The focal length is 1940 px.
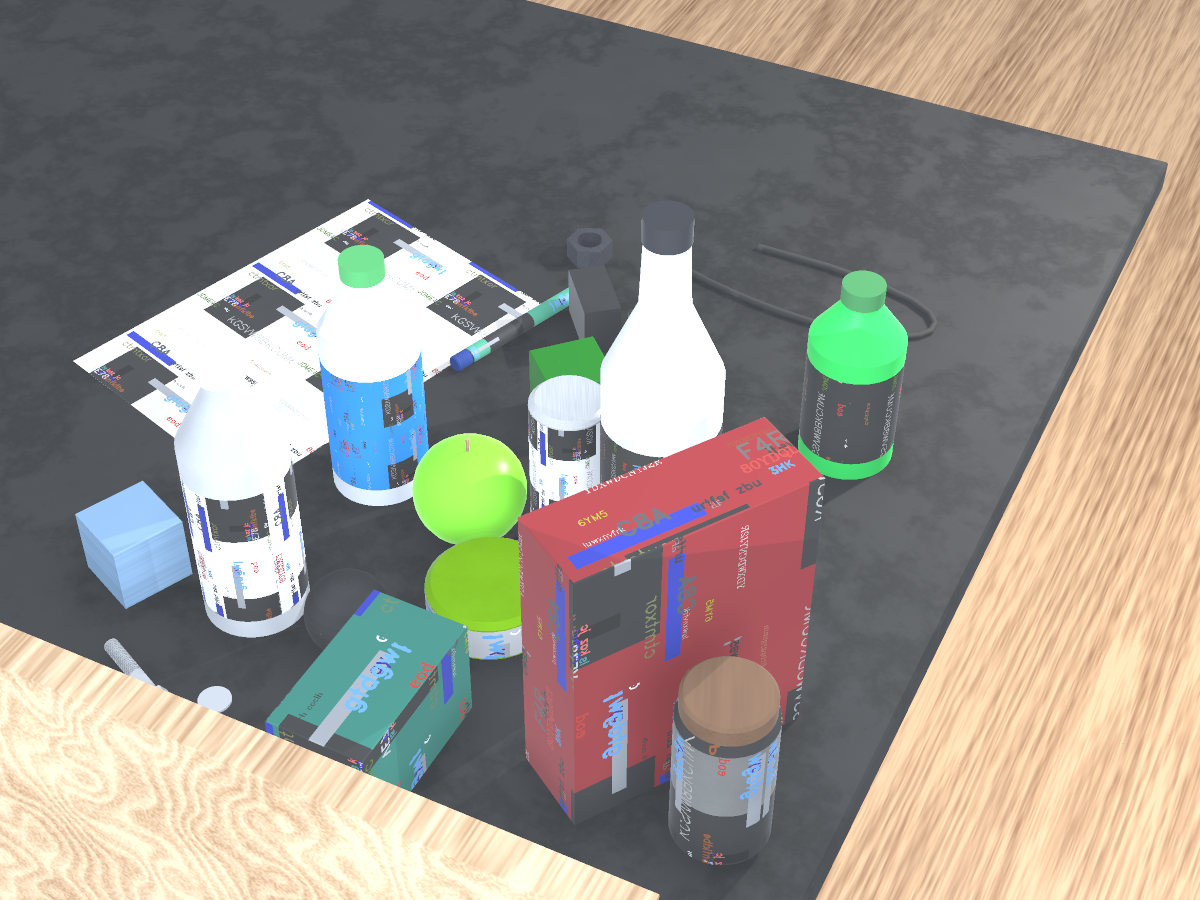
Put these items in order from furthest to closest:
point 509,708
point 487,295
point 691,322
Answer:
point 487,295
point 509,708
point 691,322

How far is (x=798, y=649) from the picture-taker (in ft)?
3.834

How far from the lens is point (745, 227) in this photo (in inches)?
63.22

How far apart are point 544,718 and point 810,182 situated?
682 mm

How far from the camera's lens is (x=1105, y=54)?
117.99 inches

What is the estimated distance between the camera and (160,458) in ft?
4.570

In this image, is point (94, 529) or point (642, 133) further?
point (642, 133)

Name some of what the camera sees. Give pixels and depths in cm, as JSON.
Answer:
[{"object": "bottle", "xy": [372, 383], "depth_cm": 128.2}, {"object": "box", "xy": [660, 604], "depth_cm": 106.7}]

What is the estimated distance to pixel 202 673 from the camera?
48.90 inches

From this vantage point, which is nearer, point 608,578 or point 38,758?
point 38,758

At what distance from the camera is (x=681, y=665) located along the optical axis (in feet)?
3.651

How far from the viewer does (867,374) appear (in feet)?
4.311

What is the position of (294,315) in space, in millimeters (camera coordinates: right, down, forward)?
(-239, -105, 1516)

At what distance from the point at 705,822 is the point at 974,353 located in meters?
0.528

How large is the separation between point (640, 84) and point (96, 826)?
3.478 ft

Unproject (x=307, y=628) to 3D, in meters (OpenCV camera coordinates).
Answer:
(-0.186, 0.113, 1.233)

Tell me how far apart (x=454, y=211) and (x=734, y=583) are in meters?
0.628

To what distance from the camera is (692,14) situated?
3.082 m
